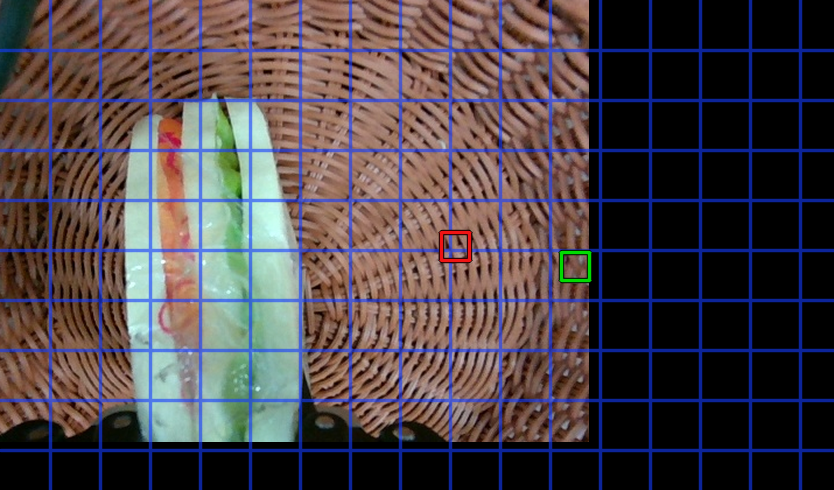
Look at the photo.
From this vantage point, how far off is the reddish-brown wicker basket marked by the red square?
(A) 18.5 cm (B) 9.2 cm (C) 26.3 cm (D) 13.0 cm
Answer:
(A) 18.5 cm
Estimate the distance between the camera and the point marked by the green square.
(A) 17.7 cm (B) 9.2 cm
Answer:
(A) 17.7 cm
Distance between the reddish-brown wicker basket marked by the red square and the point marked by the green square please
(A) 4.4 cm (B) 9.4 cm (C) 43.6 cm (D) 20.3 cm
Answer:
(A) 4.4 cm
